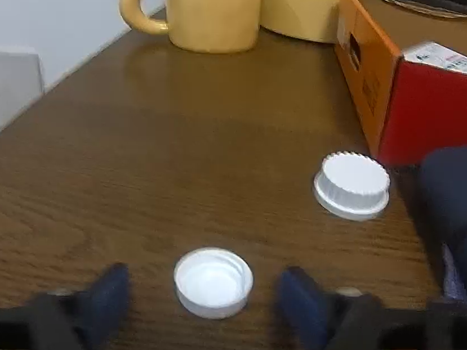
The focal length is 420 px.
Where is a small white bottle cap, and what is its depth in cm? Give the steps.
Position in the image: (213, 288)
Edges: (174, 283), (253, 283)
Size in pixels = 253 - 174 = 79 px
Physical size ≈ 3.1 cm
Distance from the camera = focal length · physical size / size in pixels = 420 · 3.1 / 79 = 16.5 cm
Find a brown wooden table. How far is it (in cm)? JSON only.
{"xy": [125, 156], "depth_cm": 25.0}
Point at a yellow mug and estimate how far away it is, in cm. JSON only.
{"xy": [210, 8], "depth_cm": 37.3}
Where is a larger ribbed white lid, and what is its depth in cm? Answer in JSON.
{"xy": [353, 183], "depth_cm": 20.5}
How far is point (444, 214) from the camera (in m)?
0.175
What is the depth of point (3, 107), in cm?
93.7
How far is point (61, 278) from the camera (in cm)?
17.1
